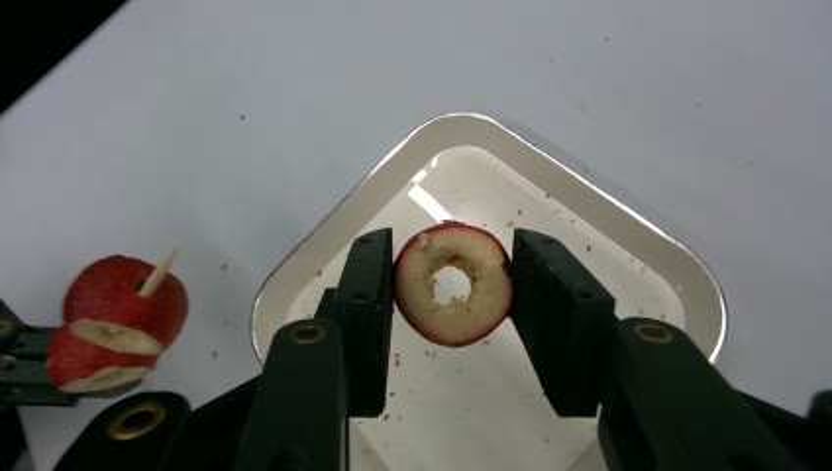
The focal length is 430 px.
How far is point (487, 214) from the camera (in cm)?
19.5
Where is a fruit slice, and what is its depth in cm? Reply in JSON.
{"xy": [454, 244], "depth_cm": 8.5}
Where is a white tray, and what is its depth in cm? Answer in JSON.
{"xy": [469, 418], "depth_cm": 16.7}
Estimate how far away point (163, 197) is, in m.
0.269
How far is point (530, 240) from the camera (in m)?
0.090
